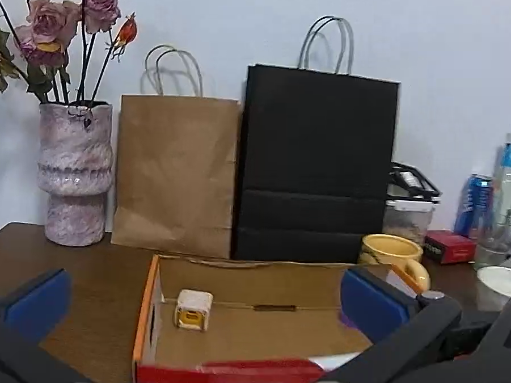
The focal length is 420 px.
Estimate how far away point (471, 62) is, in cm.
74.2
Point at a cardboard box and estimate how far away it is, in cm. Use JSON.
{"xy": [147, 316], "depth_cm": 38.4}
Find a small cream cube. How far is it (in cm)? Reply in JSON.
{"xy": [194, 308], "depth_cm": 47.4}
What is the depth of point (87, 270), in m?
0.610
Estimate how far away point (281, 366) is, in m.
0.349
